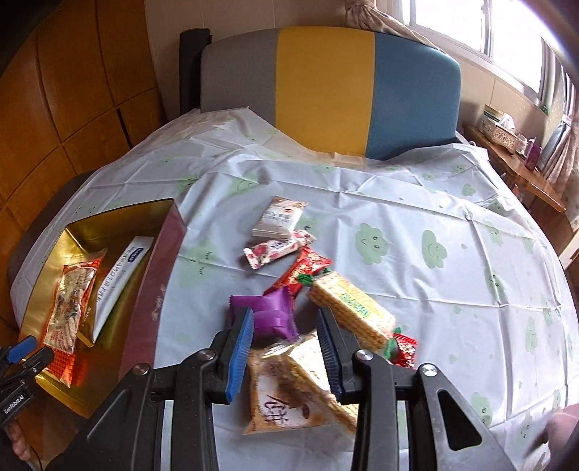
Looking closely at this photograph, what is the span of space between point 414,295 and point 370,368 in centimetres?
19.8

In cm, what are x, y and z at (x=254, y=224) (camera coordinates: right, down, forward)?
(-4.0, -3.8, 29.4)

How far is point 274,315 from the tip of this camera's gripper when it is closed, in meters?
0.06

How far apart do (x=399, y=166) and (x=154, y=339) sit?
0.81m

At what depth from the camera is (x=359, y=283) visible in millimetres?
237

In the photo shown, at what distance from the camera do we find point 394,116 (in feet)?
2.11

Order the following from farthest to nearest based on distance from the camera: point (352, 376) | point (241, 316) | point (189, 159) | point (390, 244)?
point (189, 159), point (390, 244), point (241, 316), point (352, 376)

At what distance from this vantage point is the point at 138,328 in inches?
6.30

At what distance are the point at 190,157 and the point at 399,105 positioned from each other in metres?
0.74

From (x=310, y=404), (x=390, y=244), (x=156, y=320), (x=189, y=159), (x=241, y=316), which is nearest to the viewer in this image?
(x=241, y=316)

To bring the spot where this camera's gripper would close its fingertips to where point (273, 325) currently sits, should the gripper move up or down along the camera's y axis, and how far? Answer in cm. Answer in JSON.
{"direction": "down", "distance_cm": 2.5}

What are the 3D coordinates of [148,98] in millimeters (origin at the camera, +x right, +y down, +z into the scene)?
(-832, -949, 925)

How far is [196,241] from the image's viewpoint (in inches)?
10.75

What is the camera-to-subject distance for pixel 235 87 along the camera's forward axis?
727 millimetres

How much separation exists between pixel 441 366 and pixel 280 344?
0.568 ft

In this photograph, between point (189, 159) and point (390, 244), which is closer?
point (390, 244)

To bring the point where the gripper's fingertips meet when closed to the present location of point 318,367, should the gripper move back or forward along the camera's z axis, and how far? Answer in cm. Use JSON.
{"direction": "forward", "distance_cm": 2.1}

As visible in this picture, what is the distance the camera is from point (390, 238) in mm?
277

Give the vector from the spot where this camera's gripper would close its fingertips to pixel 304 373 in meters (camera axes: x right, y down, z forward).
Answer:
(0.013, 0.050, 0.015)

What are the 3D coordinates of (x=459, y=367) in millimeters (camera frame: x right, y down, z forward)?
(190, 124, 162)

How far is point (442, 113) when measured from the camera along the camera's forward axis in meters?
0.56

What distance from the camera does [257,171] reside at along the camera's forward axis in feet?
1.22

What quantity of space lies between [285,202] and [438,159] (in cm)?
68.5

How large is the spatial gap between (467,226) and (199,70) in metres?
1.19

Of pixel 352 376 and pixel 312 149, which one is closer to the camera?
pixel 352 376

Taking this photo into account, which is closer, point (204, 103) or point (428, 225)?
point (428, 225)

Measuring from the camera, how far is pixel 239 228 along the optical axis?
290mm
